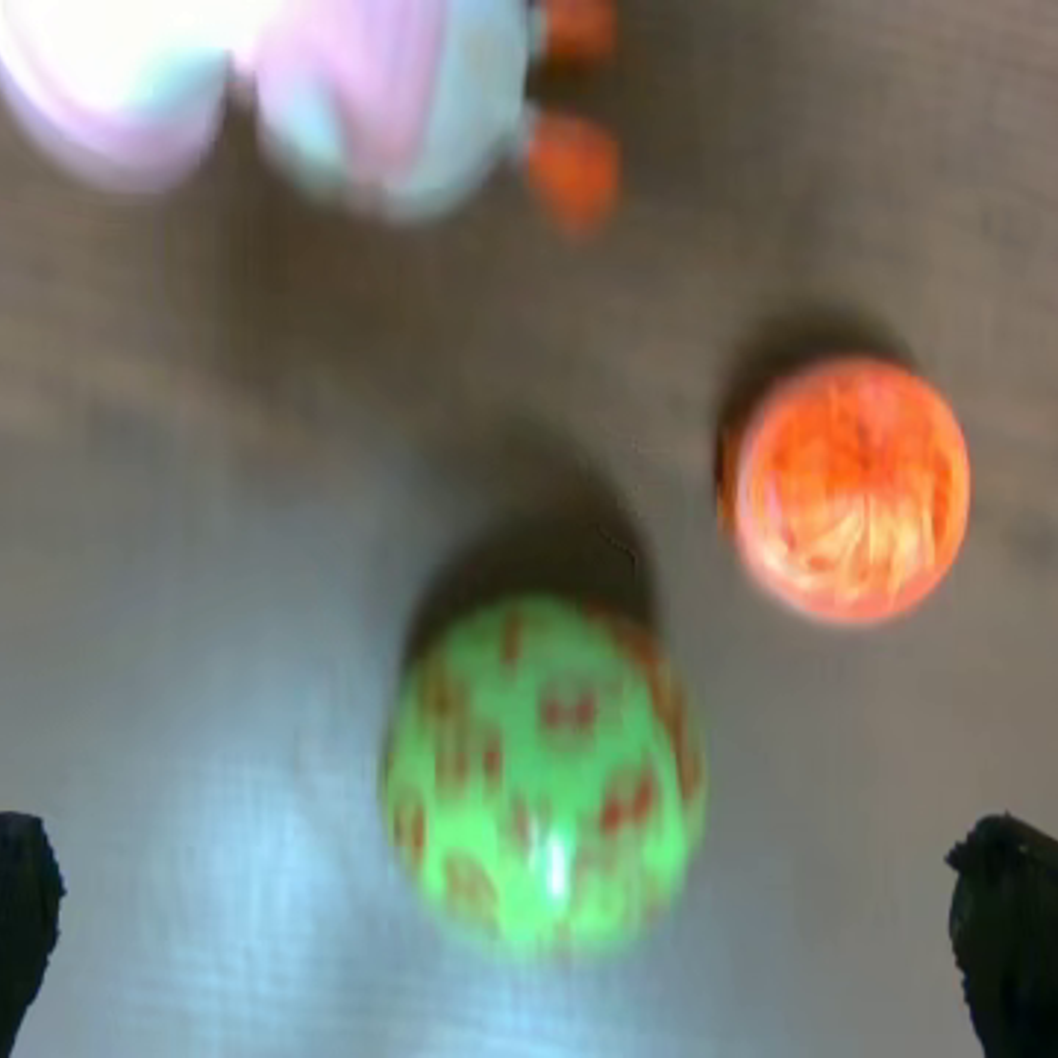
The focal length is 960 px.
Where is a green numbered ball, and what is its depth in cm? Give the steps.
Location: (545, 759)
Endpoints: (543, 598), (543, 953)
Apparent size = 953 - 598 = 355 px
Physical size ≈ 6.6 cm
Depth = focal length * physical size / apparent size = 960 * 6.6 / 355 = 17.8 cm
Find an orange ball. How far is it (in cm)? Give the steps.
Location: (844, 459)
Endpoints: (846, 360), (846, 624)
Apparent size = 624 - 360 = 264 px
Physical size ≈ 5.7 cm
Depth = focal length * physical size / apparent size = 960 * 5.7 / 264 = 20.7 cm
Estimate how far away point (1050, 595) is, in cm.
23.7
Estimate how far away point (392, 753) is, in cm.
18.3
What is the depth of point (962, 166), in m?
0.226
